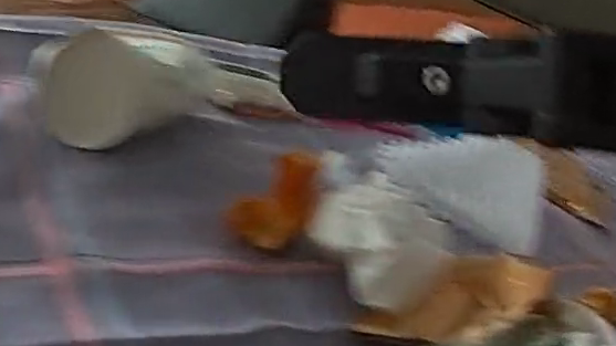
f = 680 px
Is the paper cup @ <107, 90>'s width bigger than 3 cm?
Yes
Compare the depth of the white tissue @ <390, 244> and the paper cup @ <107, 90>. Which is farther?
The paper cup is further away.
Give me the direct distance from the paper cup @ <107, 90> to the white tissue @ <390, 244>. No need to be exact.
~13 cm
